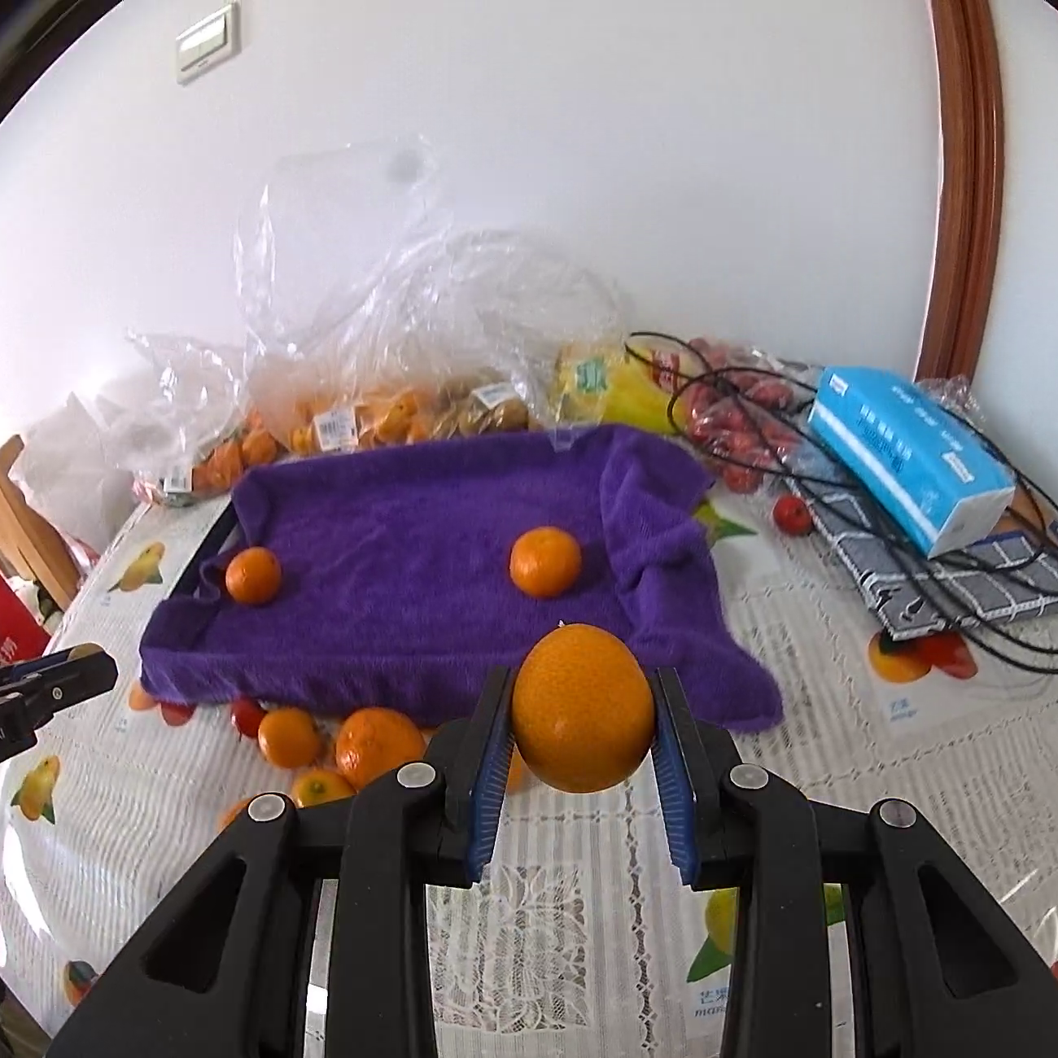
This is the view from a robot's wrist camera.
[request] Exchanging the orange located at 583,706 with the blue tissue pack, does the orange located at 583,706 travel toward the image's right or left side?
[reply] right
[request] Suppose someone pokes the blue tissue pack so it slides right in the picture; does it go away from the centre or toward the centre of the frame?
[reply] away from the centre
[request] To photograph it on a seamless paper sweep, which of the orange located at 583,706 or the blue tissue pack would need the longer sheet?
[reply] the blue tissue pack
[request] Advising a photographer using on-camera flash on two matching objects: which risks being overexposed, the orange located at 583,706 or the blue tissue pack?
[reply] the orange
